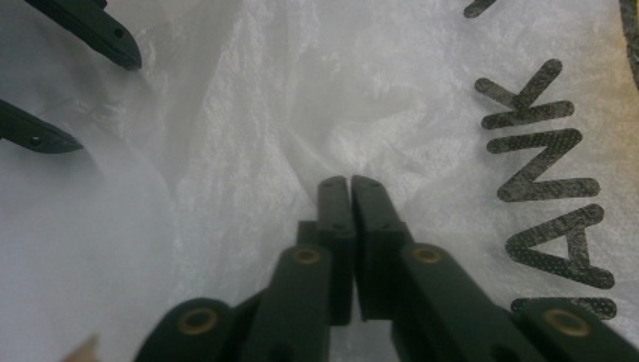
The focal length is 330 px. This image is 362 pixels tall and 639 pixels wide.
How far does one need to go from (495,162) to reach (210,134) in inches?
4.14

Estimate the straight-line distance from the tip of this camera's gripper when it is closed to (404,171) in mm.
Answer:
24

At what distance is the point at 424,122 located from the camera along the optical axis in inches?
4.78

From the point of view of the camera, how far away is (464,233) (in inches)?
4.38

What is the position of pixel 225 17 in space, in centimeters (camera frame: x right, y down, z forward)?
(-3.9, -6.9, 13.7)

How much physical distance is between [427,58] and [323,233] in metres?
0.089

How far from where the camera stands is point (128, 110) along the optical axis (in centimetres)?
12.8

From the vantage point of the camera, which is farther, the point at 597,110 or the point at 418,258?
the point at 597,110

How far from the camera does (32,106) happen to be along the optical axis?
13.0cm

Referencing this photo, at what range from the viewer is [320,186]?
0.342 feet

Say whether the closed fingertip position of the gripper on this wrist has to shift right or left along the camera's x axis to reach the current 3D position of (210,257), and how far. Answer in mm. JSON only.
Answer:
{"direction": "left", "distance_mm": 47}

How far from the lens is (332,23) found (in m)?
0.134

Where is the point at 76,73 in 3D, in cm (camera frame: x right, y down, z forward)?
(-10.0, -4.4, 13.4)

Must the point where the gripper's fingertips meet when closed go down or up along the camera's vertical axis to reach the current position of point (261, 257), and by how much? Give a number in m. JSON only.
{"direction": "down", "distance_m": 0.020}

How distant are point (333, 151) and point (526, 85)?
76 millimetres

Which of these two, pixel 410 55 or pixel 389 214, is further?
pixel 410 55

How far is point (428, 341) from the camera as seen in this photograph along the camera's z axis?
0.181 feet

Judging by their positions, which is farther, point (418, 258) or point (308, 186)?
point (308, 186)

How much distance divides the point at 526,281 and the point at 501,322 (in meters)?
0.069

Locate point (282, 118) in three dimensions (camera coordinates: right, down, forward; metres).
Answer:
(-0.014, -0.024, 0.125)

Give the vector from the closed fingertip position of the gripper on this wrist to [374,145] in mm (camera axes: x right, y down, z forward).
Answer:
(11, -20, 8)

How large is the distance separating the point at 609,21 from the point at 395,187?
0.103 metres

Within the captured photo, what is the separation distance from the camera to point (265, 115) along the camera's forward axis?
12.5 cm

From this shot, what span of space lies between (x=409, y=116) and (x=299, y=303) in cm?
8.8

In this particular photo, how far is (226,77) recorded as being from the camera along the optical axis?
130 millimetres
